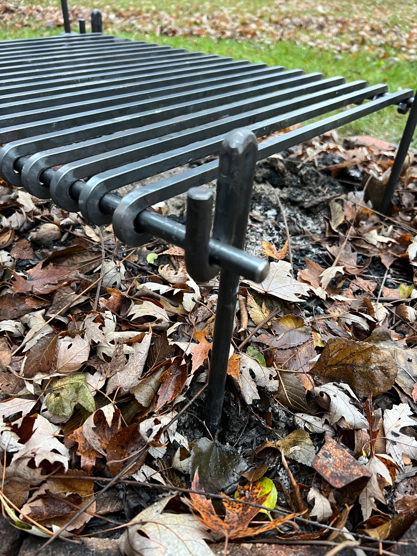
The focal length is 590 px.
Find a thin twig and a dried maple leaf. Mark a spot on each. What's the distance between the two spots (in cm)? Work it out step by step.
Thin twig: at (121, 473), depth ≈ 49.0 cm
Dried maple leaf: at (234, 512), depth ≈ 46.8 cm
Difference in the image plane ≈ 9.6 cm
Depth difference = 49.0 − 46.8 = 2.2 cm
Distance = √(difference in the image plane² + depth difference²) = √(9.6² + 2.2²) = 9.8 cm
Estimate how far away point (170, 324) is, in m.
0.62
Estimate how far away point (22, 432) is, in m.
0.51
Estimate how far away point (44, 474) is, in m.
0.49
